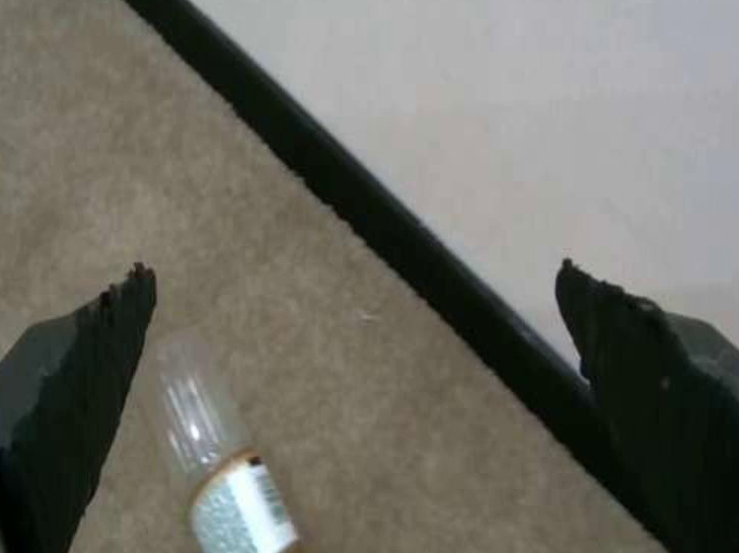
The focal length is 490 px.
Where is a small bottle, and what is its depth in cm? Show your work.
Location: (242, 526)
Edge pixels: (182, 492), (261, 458)
Span in pixels = √((261 − 182)² + (492 − 458)²) = 86 px
True span ≈ 5.1 cm
Depth = focal length × true span / span in pixels = 490 × 5.1 / 86 = 29.1 cm
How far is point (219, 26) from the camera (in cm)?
47.0
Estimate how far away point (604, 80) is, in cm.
28.2
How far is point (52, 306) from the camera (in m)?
0.35
